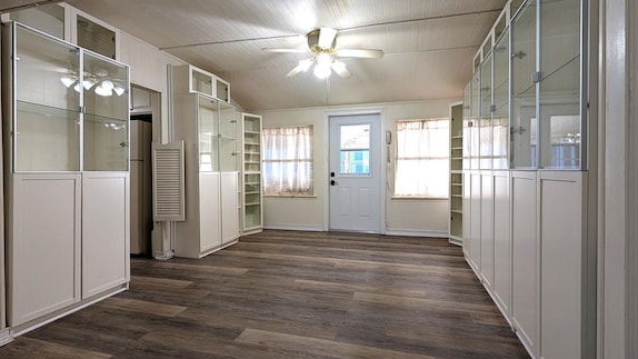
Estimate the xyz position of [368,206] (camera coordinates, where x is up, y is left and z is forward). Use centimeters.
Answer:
(-46, -87, 483)

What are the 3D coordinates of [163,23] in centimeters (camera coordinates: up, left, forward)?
(156, 155, 284)

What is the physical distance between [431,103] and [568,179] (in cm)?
357

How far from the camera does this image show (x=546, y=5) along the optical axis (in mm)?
1421

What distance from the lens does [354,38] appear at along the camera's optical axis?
3086 mm

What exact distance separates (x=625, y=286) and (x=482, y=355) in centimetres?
125

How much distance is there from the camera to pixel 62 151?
2.31m

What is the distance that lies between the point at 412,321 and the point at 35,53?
11.0 ft

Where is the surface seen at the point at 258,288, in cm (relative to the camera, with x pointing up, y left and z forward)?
(-100, 55, 260)

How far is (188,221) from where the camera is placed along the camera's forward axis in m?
3.52

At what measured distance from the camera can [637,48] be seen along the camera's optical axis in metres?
0.60

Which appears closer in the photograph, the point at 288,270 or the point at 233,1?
the point at 233,1

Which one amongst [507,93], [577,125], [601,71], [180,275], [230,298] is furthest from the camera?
[180,275]

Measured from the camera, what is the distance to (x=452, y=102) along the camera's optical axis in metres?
4.19

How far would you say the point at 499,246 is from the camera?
2.00 metres

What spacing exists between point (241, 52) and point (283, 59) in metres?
0.54

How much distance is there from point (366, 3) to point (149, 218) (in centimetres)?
356

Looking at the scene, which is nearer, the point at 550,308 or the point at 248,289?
the point at 550,308

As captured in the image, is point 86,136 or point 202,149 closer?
point 86,136

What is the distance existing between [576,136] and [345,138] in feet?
12.8

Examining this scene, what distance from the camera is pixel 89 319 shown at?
212cm

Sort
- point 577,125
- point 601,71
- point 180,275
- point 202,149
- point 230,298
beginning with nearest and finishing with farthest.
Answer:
point 601,71
point 577,125
point 230,298
point 180,275
point 202,149

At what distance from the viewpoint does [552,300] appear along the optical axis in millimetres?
1270
